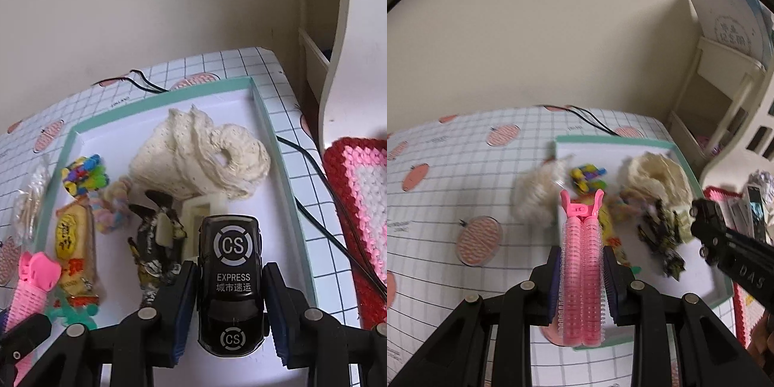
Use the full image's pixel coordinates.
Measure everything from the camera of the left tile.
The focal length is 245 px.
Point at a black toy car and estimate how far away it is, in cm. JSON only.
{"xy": [231, 277], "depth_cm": 10.1}
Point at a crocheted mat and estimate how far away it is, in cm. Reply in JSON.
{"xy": [381, 202], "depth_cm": 19.3}
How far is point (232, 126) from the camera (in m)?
0.21
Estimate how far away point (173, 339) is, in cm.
6.8
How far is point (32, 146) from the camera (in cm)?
31.5
